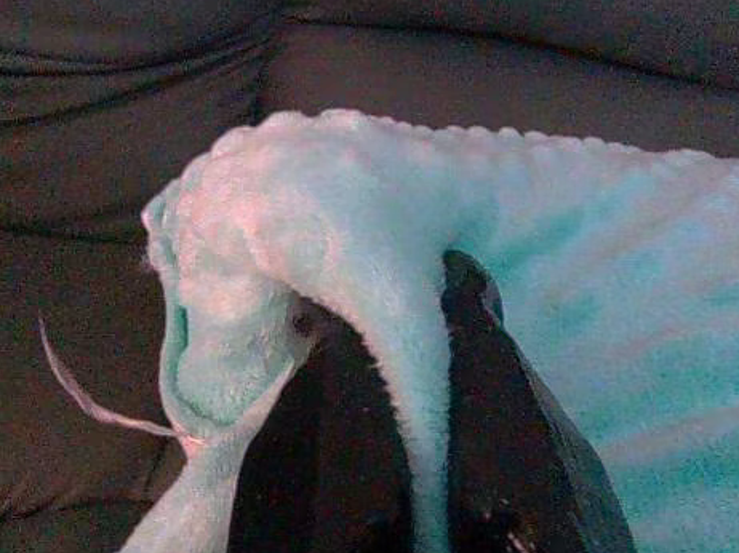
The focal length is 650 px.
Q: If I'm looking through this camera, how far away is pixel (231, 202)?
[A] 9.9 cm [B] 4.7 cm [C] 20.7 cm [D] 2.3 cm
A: A
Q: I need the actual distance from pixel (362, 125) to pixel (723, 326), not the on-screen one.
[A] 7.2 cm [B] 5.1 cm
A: A
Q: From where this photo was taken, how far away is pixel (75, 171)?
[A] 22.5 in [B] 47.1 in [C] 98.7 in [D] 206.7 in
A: A
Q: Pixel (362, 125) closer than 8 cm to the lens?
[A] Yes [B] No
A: B
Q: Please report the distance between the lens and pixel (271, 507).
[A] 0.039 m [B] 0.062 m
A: B
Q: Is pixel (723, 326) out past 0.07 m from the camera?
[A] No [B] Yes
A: B
